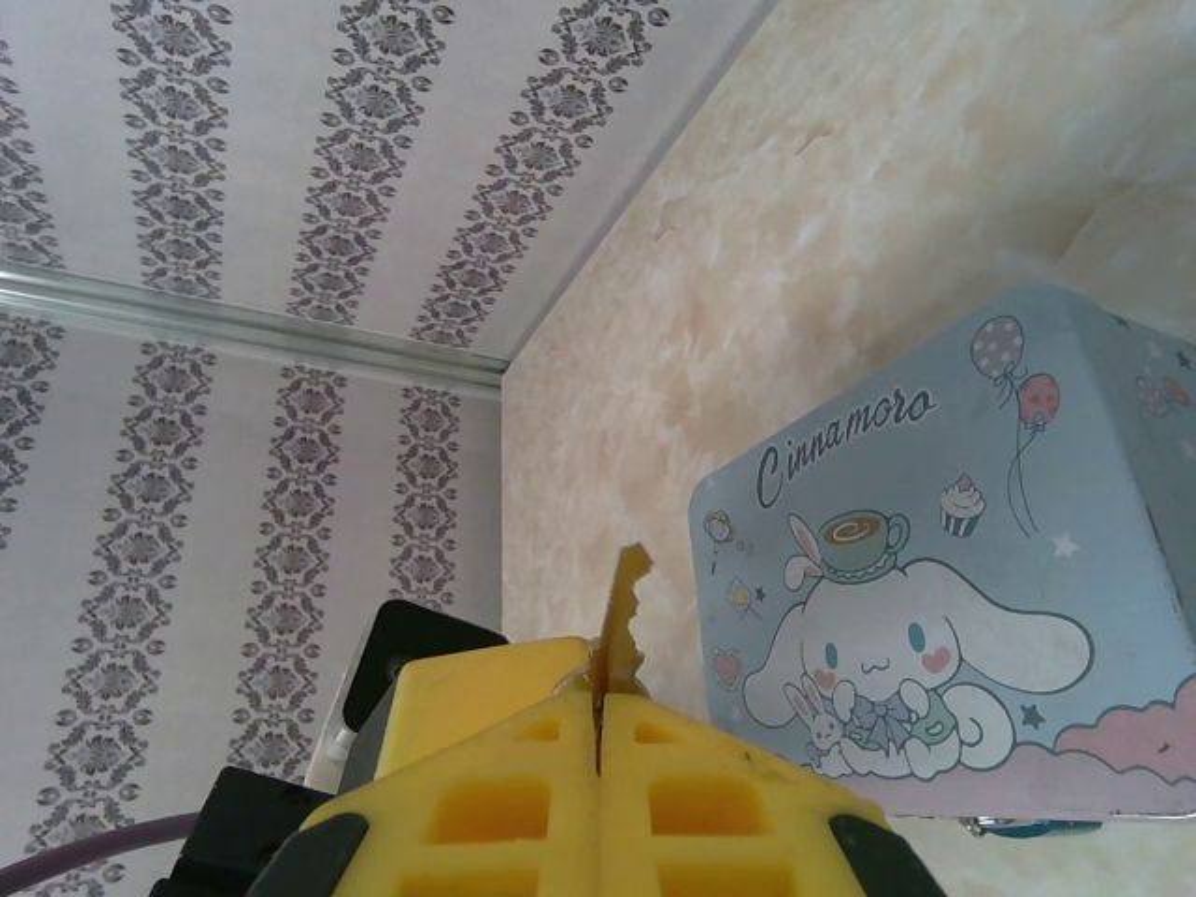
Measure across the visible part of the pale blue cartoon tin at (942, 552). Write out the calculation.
Real size ≈ 13.2 cm
Edges: (942, 333), (942, 815)
Apparent size = 815 - 333 = 482 px
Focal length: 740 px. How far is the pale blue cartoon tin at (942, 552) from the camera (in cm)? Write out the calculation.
Distance from the camera = focal length × real size / apparent size = 740 × 13.2 / 482 = 20.3 cm
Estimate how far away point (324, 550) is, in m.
0.76
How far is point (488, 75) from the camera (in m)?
0.54
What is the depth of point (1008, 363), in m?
0.19
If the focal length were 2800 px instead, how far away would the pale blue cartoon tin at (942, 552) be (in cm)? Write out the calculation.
Distance from the camera = focal length × real size / apparent size = 2800 × 13.2 / 482 = 76.7 cm
